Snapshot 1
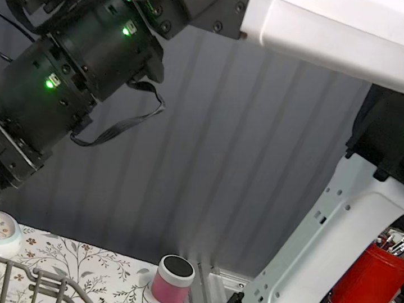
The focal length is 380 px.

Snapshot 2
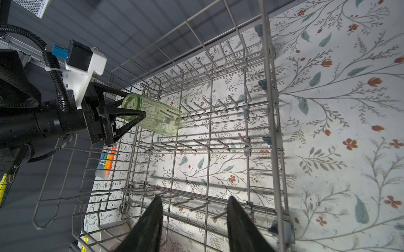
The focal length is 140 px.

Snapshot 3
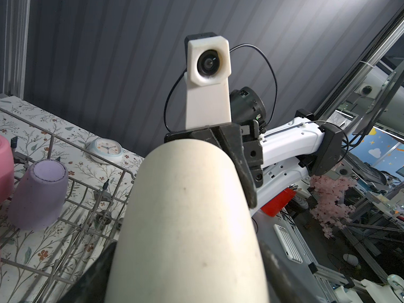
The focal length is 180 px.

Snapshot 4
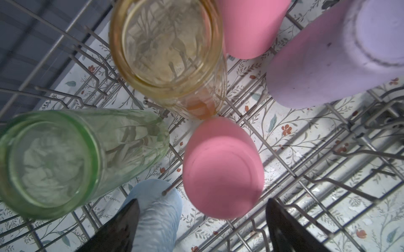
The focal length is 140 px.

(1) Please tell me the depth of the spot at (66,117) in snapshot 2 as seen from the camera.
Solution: 235 millimeters
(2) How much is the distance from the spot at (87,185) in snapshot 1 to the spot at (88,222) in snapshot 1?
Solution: 73 millimeters
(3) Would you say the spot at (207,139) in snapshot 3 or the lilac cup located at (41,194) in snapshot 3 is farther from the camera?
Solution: the lilac cup located at (41,194) in snapshot 3
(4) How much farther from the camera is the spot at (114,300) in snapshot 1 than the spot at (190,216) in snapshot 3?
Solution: 492 millimeters
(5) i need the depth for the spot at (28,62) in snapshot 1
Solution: 244 millimeters
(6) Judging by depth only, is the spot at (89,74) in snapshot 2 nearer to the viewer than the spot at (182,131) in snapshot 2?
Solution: yes
